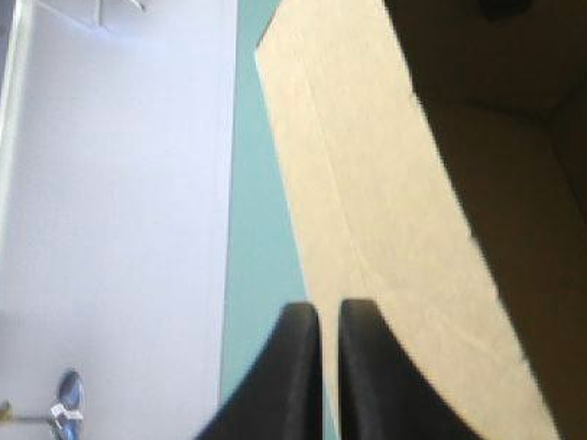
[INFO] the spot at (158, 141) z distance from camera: 2.9 m
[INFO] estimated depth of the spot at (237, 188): 0.7 m
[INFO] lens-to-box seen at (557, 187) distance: 0.4 m
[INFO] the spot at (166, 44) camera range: 3.0 m
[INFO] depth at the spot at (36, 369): 3.7 m
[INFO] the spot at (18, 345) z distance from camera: 4.0 m
